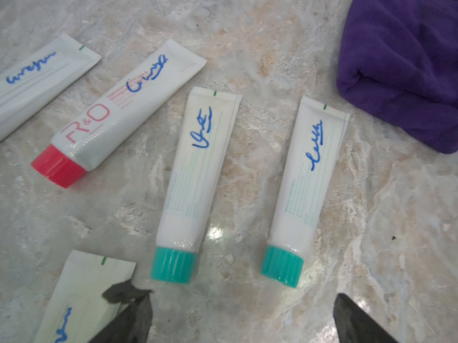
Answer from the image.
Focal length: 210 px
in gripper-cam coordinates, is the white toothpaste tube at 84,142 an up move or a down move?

up

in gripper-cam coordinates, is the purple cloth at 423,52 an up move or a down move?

up

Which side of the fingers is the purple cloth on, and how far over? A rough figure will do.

right 18 centimetres

